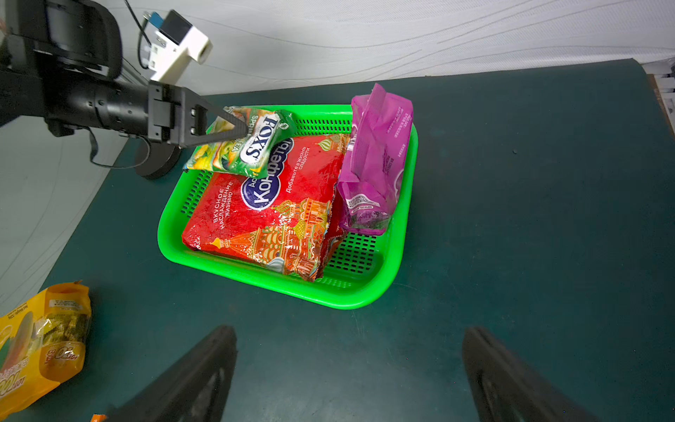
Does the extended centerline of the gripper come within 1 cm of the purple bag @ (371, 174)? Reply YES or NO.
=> NO
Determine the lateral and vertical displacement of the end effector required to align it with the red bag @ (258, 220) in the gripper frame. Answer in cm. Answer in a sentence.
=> The gripper should go 12.5 cm to the left and 8.3 cm down.
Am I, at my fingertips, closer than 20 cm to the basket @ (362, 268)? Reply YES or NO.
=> NO
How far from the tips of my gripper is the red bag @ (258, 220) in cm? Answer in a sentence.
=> I estimate 27.9 cm.
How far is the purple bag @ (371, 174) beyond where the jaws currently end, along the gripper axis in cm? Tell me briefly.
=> The purple bag @ (371, 174): 18.3 cm.
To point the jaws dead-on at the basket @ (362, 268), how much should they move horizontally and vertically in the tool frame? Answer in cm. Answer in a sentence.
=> The alignment correction needed for the basket @ (362, 268) in the end effector's frame is 2.8 cm to the right and 15.9 cm down.
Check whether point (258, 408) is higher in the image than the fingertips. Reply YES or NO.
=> NO.
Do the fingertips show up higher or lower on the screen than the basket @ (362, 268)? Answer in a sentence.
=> In the photo, the fingertips appear lower than the basket @ (362, 268).
